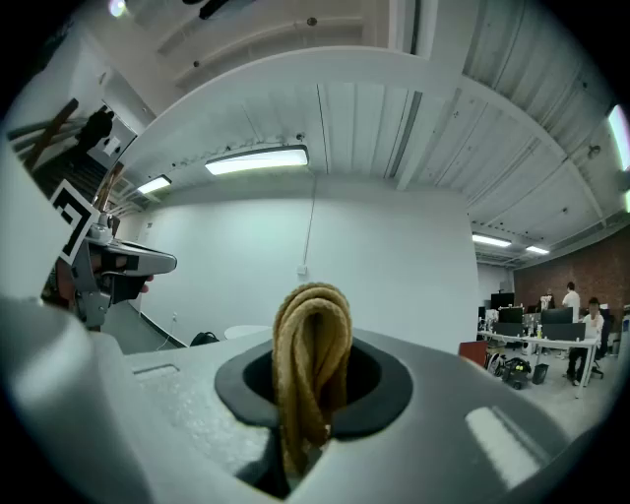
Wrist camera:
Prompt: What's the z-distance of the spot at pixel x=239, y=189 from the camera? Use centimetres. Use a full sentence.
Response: Looking through the camera, the spot at pixel x=239, y=189 is about 182 centimeters away.

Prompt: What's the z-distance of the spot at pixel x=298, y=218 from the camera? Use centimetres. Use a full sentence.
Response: Looking through the camera, the spot at pixel x=298, y=218 is about 157 centimeters away.

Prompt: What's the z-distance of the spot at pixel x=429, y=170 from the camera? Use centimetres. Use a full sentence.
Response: Looking through the camera, the spot at pixel x=429, y=170 is about 132 centimeters away.

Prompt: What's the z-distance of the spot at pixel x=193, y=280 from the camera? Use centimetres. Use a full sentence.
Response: Looking through the camera, the spot at pixel x=193, y=280 is about 156 centimeters away.

